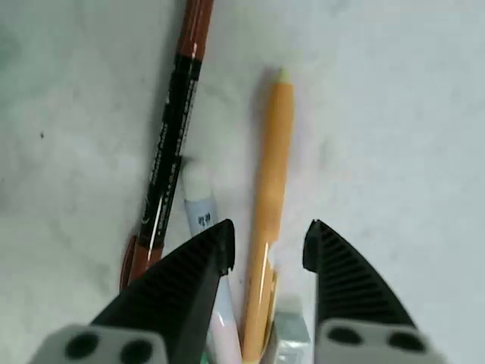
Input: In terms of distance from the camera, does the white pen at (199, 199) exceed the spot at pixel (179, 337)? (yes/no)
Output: Yes.
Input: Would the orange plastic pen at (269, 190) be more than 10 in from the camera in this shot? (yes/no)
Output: No.
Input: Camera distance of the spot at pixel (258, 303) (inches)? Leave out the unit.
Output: 6.3
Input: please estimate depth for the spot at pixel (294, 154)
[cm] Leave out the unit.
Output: 14.6
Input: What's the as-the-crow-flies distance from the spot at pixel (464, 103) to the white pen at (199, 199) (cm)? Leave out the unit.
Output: 12.0
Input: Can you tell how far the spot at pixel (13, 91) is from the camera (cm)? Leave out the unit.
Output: 12.8
